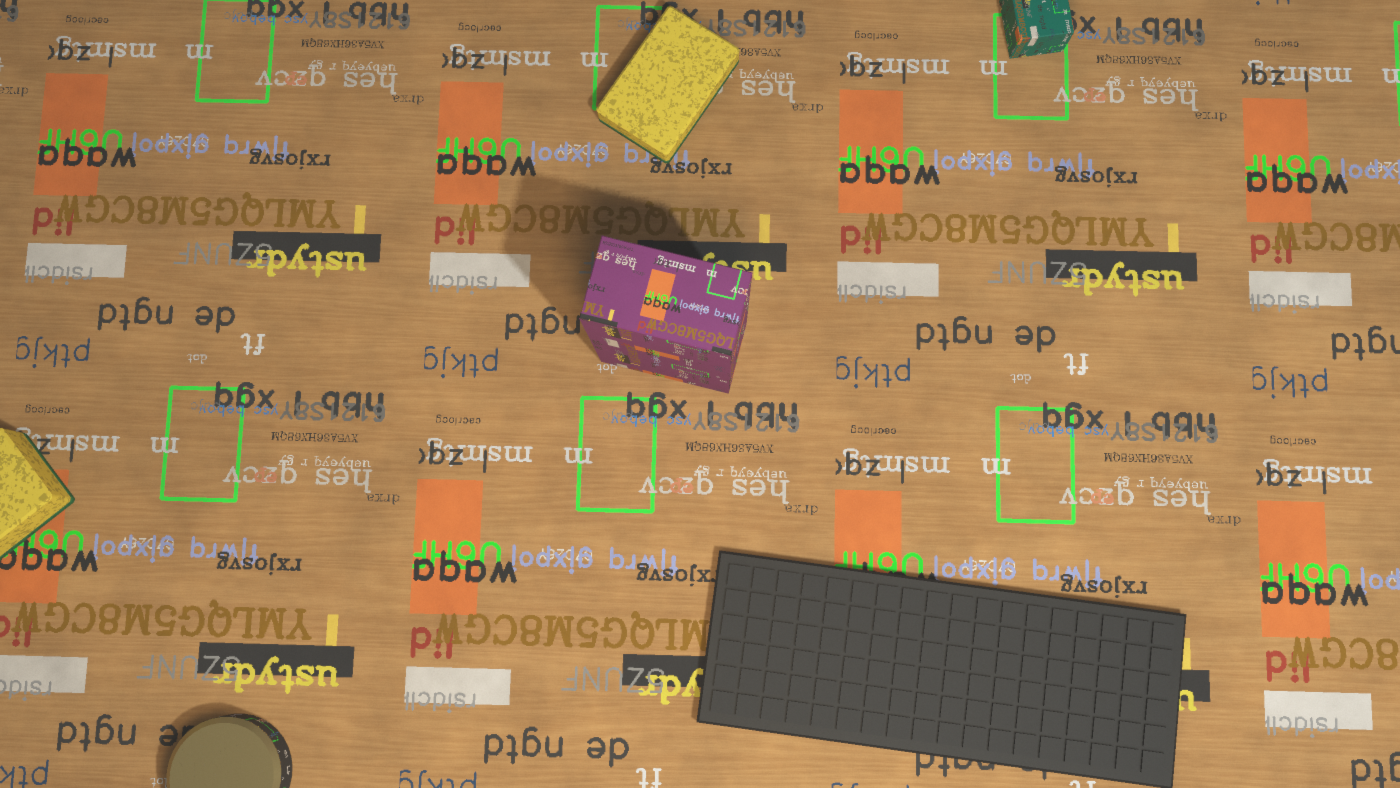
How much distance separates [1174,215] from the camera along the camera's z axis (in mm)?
1047

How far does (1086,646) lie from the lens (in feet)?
3.219

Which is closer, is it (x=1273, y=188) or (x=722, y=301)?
(x=722, y=301)

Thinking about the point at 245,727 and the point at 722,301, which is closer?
the point at 722,301

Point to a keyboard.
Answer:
(944,669)

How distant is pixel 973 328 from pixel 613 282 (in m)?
0.322

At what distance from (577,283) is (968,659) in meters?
0.422

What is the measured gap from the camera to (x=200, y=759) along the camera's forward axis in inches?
37.77

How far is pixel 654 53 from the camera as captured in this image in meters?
1.047

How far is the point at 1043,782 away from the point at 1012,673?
0.087 meters

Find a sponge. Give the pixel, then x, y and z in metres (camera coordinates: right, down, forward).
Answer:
(668, 84), at (-0.025, -0.248, 1.043)

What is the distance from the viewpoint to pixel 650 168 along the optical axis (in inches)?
41.68

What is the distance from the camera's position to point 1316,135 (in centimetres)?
105.6

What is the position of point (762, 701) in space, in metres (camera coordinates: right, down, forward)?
(0.047, 0.232, 0.981)

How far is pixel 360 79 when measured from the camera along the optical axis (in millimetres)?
1073

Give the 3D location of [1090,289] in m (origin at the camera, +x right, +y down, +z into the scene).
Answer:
(0.312, -0.083, 1.039)

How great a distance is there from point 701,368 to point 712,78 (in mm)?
255

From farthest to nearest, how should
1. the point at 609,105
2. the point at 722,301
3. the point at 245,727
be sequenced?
the point at 609,105
the point at 245,727
the point at 722,301

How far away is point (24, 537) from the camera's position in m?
1.015
